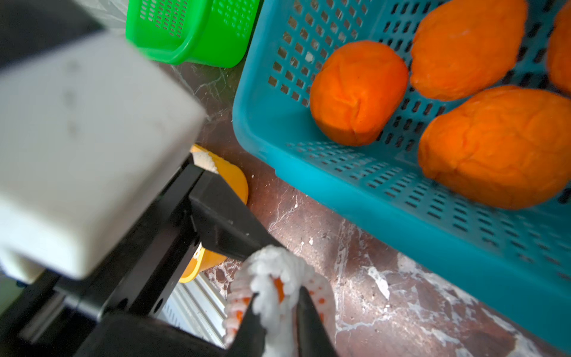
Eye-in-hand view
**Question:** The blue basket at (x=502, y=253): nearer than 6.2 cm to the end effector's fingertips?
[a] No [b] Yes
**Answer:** a

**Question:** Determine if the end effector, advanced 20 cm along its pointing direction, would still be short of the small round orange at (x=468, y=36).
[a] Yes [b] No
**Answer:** b

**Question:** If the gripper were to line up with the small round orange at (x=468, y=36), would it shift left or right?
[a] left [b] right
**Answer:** b

